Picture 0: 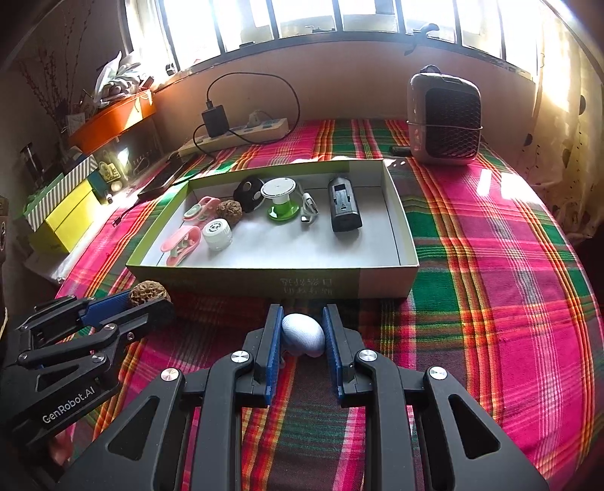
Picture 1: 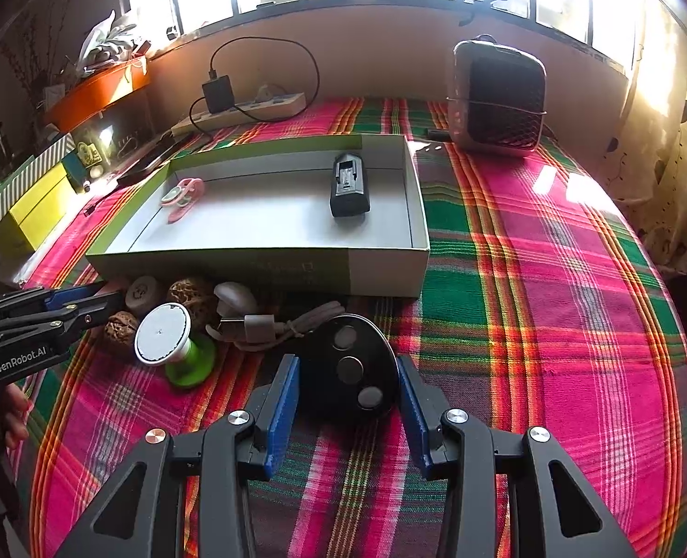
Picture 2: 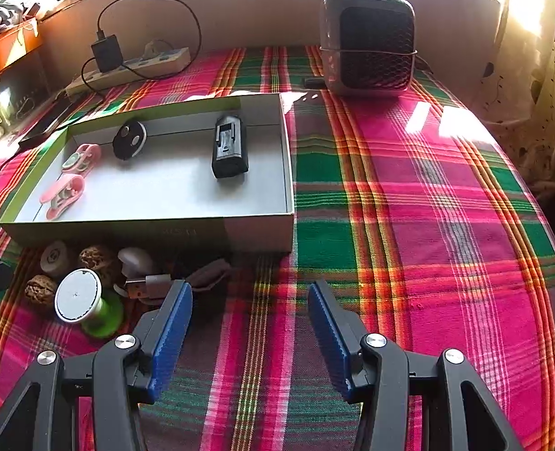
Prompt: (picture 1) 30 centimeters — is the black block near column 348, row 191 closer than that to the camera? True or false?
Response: True

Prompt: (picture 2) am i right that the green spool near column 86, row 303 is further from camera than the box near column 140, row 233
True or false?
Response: False

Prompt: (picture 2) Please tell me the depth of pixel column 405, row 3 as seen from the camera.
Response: 21.0 centimeters

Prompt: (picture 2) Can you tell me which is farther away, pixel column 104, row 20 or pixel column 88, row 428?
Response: Pixel column 104, row 20

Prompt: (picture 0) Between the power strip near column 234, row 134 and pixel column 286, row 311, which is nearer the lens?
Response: Pixel column 286, row 311

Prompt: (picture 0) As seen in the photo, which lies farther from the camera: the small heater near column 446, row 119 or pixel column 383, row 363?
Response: The small heater near column 446, row 119

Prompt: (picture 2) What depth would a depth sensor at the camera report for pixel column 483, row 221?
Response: 18.0 centimeters

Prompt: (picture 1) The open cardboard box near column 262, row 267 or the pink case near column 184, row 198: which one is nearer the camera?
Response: The open cardboard box

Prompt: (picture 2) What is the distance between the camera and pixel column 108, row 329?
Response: 13.2 centimeters

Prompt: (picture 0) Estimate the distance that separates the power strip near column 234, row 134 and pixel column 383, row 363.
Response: 47.5 centimeters

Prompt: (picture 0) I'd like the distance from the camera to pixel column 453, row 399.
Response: 5.2 centimeters

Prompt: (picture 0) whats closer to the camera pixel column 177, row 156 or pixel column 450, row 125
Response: Pixel column 450, row 125

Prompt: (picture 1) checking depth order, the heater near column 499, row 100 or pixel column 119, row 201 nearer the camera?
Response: The heater near column 499, row 100

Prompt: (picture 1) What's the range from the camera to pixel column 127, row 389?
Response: 12.1 centimeters

